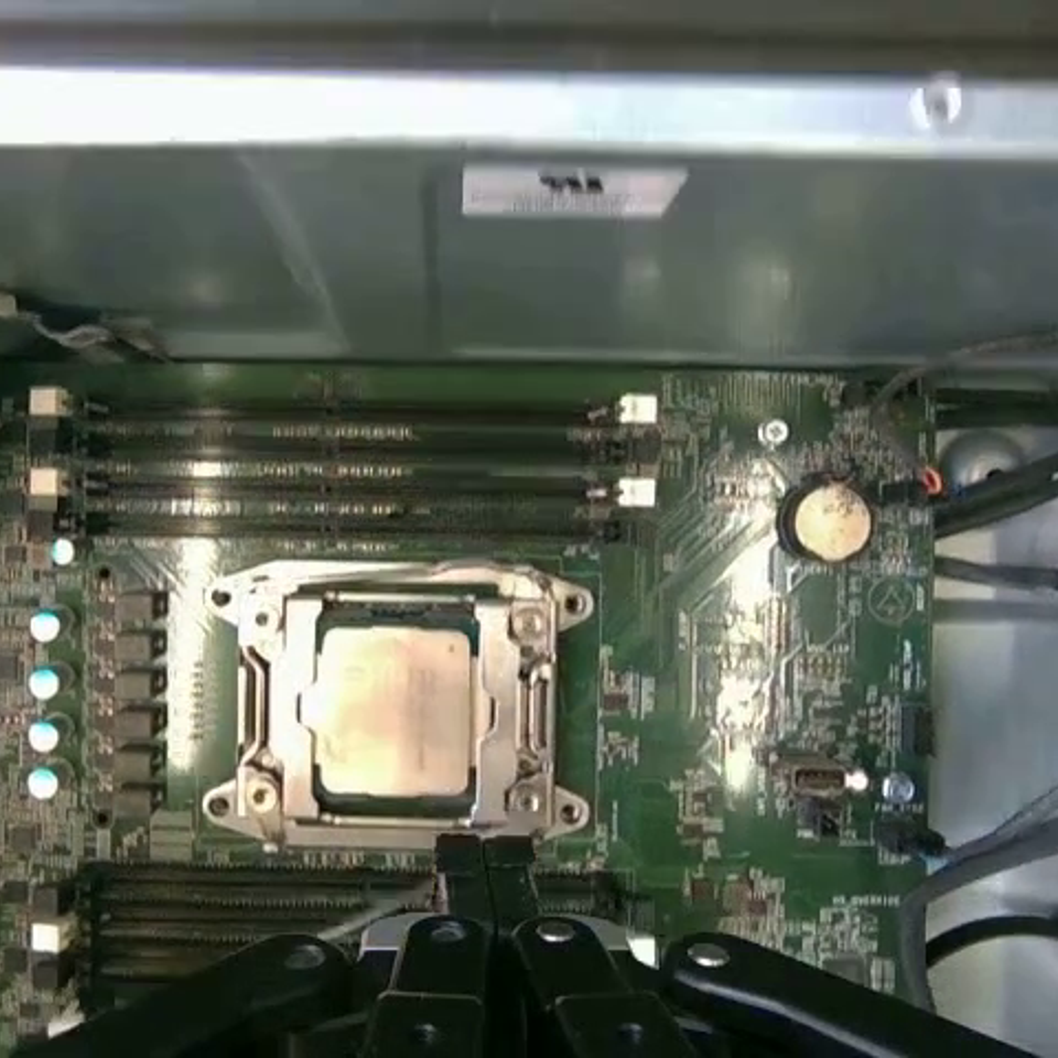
[request] Can you tell how far the coin battery is from the camera?
A: 22.7 centimetres B: 13.8 centimetres
[reply] A
[request] What gripper opening do I need for the coin battery? (in centimetres)
[reply] 2.5 centimetres
[request] What's the length of the vector from the cpu cover at [391, 602] to the coin battery at [823, 523]?
A: 47.1 centimetres B: 95.3 centimetres C: 11.5 centimetres D: 23.2 centimetres
[reply] C
